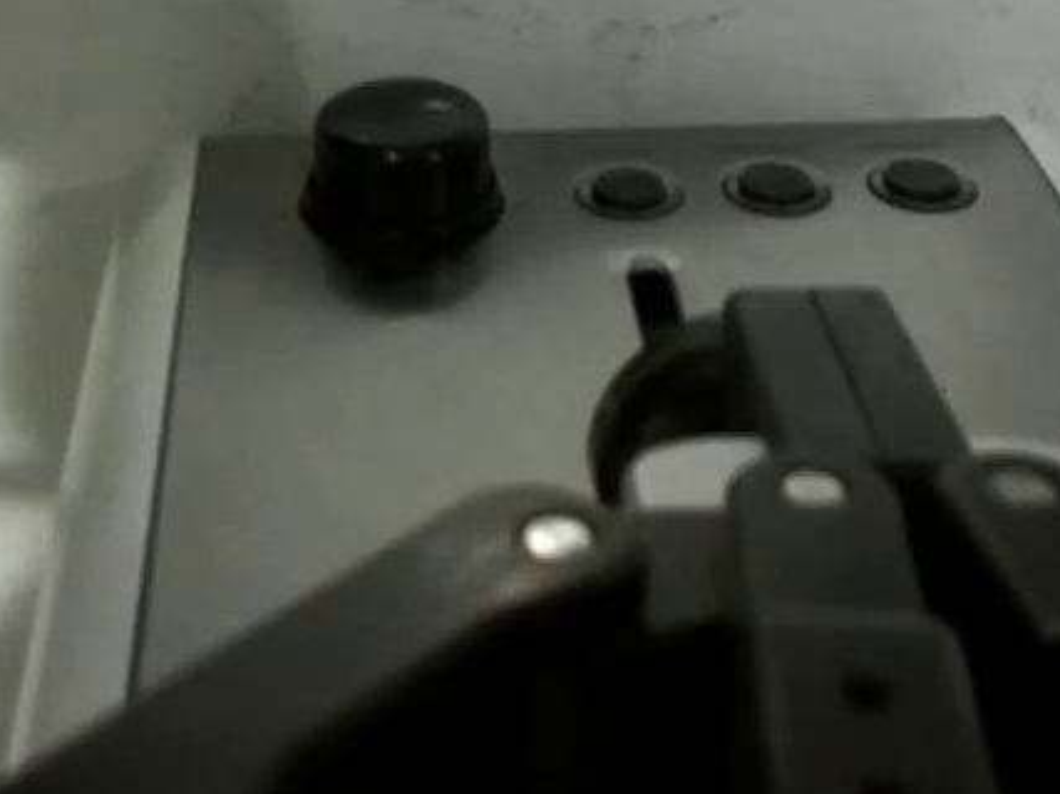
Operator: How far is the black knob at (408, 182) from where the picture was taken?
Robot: 25.1 centimetres
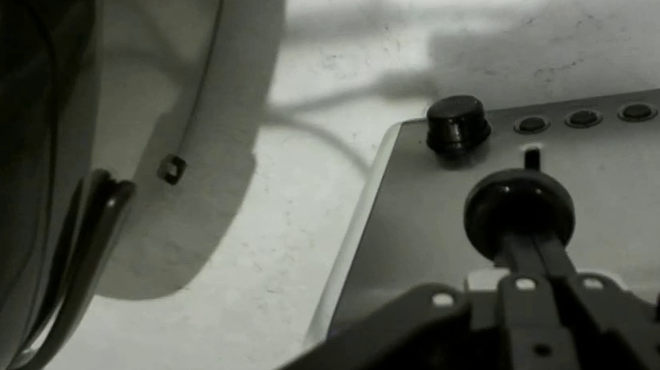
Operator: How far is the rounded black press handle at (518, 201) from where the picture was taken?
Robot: 16.3 centimetres
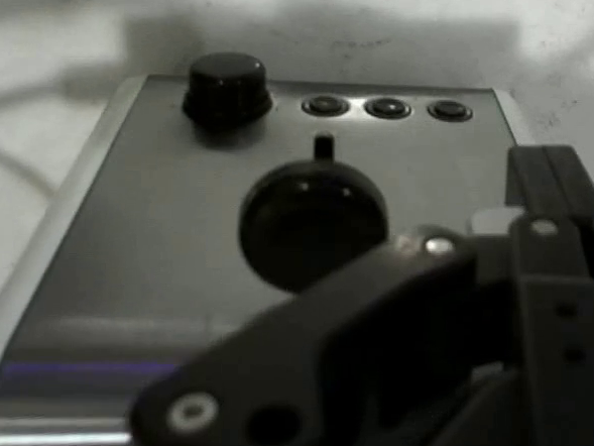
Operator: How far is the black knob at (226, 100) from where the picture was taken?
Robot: 24.0 centimetres
